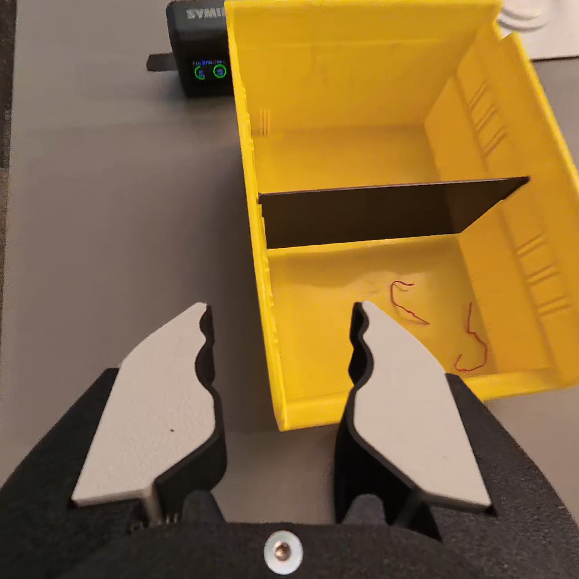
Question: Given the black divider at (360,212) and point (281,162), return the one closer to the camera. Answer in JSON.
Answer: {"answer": "black divider at (360,212)"}

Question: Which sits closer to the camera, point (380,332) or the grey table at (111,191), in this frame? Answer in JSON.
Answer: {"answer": "point (380,332)"}

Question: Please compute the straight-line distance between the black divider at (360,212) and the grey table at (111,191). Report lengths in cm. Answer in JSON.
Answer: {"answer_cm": 23.1}

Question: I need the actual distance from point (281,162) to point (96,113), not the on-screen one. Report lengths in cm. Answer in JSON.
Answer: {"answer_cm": 19.3}

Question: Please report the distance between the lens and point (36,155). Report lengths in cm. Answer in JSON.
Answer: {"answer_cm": 32.2}

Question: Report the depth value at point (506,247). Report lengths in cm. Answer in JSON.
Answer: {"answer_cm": 26.5}

